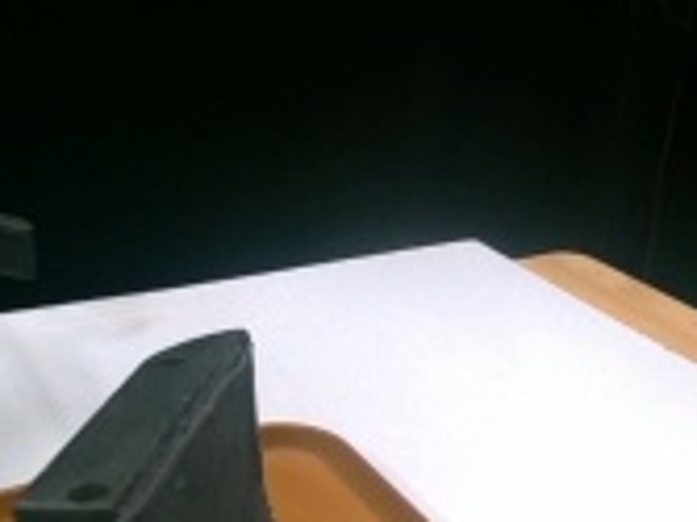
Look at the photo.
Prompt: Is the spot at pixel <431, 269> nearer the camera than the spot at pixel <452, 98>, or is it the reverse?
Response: the spot at pixel <431, 269>

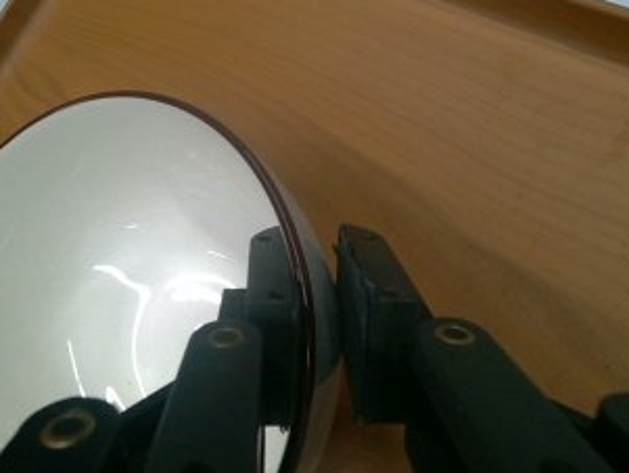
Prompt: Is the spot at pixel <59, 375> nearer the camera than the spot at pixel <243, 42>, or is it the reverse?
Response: the spot at pixel <59, 375>

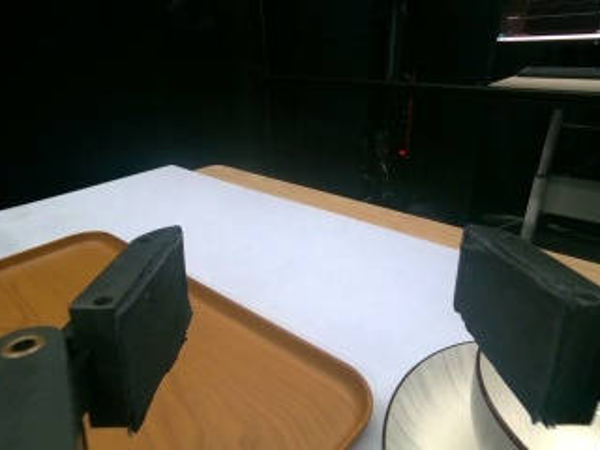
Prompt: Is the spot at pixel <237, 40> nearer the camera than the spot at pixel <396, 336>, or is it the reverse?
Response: the spot at pixel <396, 336>

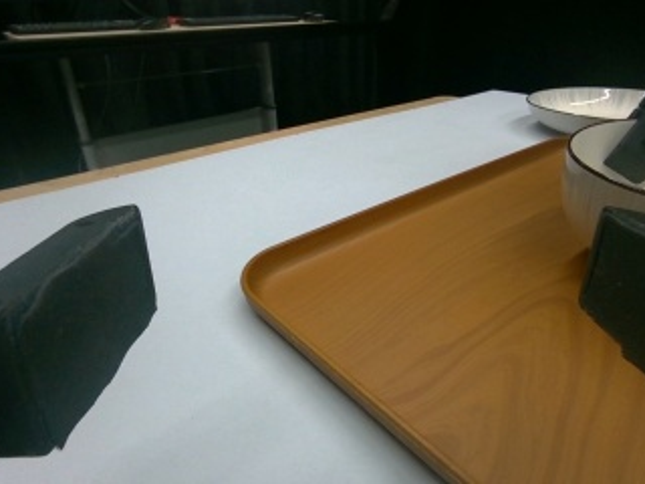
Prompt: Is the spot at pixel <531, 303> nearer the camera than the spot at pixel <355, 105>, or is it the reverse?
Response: the spot at pixel <531, 303>

